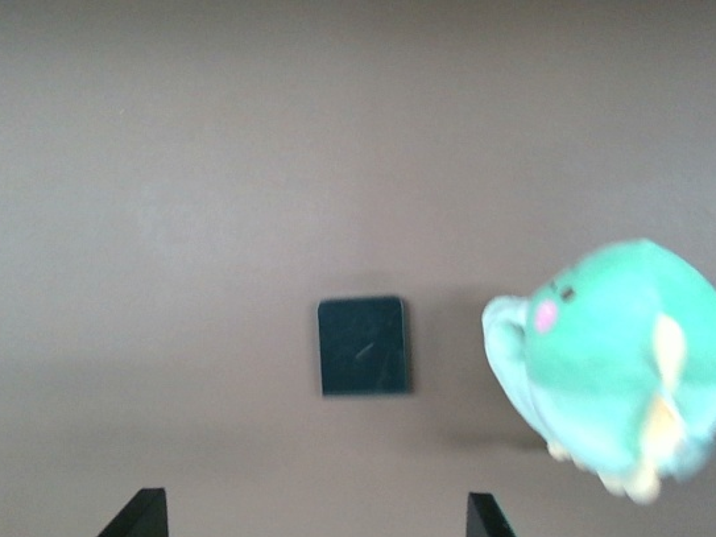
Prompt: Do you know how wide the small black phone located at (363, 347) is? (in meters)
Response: Roughly 0.075 meters

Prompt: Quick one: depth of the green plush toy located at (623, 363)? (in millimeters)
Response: Roughly 244 millimeters

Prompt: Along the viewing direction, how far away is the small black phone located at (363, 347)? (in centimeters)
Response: Roughly 43.4 centimeters

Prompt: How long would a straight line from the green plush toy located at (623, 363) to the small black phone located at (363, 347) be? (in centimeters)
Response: Roughly 22.5 centimeters

